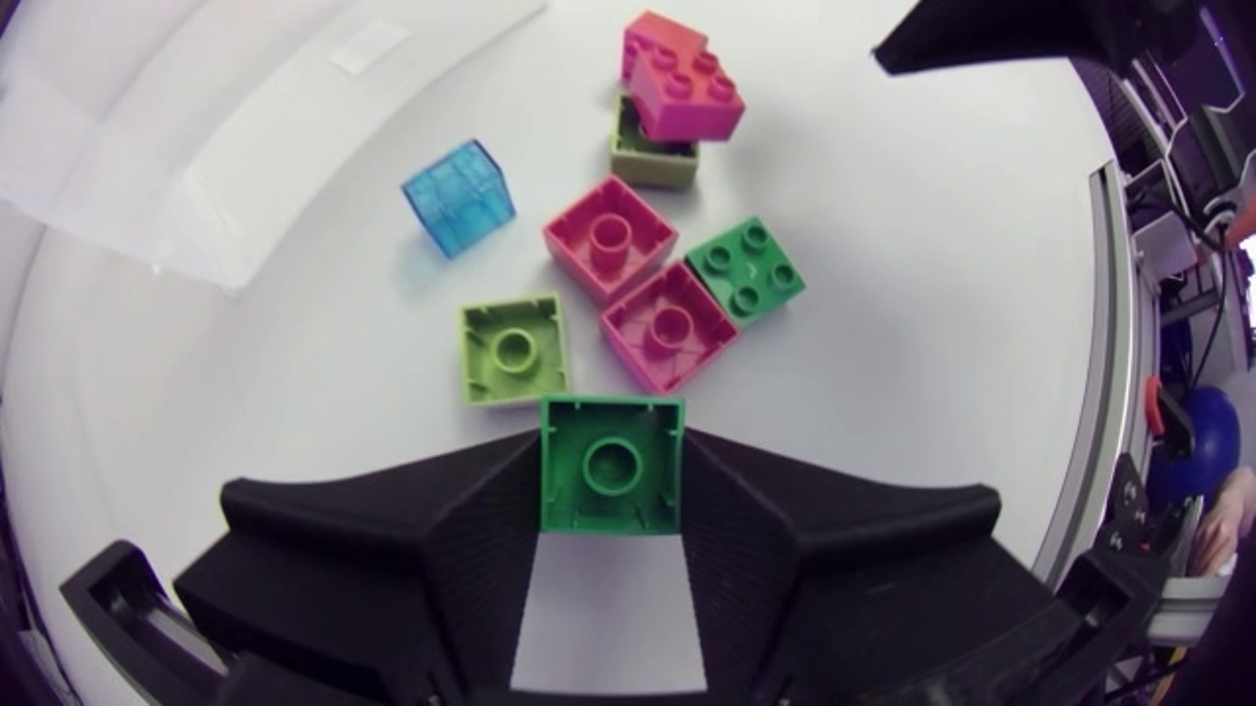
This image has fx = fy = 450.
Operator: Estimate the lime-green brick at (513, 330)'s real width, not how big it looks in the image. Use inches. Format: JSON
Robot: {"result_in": 1.2}
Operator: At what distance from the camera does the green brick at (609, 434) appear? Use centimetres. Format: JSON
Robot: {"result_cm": 9.7}
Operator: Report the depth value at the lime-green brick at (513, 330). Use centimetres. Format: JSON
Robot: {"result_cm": 13.2}
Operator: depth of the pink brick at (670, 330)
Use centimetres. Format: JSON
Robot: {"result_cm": 13.9}
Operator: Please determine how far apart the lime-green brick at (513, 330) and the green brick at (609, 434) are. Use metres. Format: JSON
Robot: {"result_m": 0.051}
